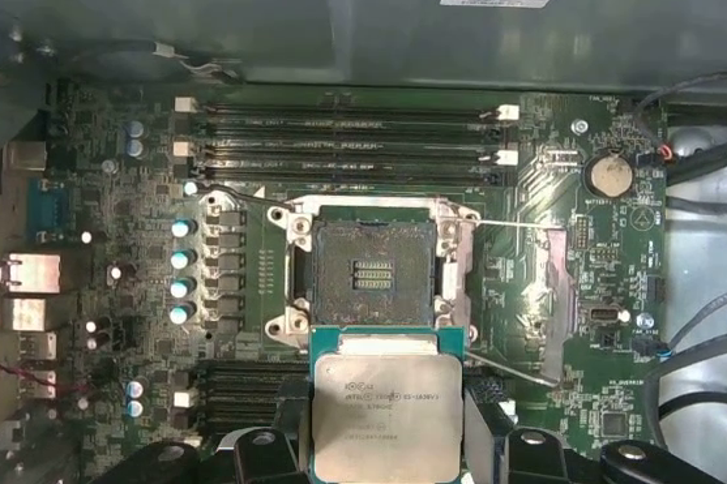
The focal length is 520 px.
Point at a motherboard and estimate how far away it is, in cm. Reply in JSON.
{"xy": [248, 219], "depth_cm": 25.3}
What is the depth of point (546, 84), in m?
0.248
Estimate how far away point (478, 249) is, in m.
0.254
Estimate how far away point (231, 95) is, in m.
0.252
